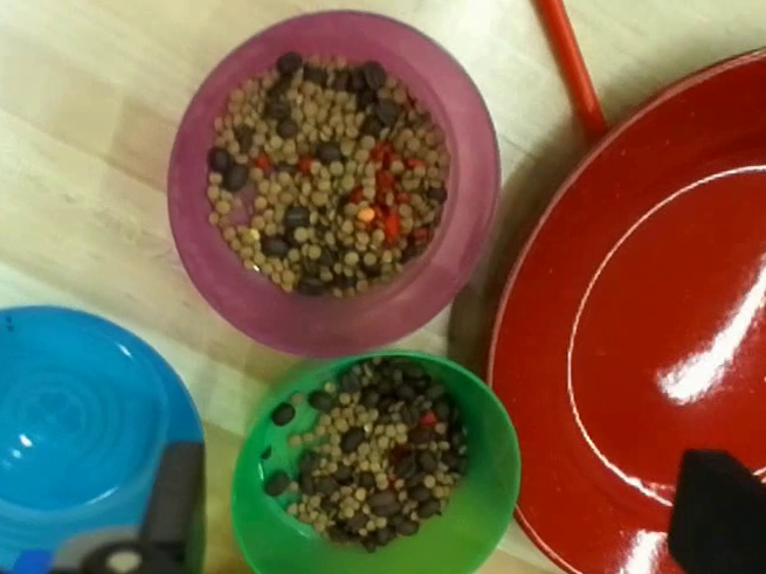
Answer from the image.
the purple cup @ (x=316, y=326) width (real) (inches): 4.8
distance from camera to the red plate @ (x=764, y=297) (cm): 39.4
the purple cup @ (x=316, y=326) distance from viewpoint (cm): 34.6
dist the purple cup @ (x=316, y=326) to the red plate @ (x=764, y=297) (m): 0.213
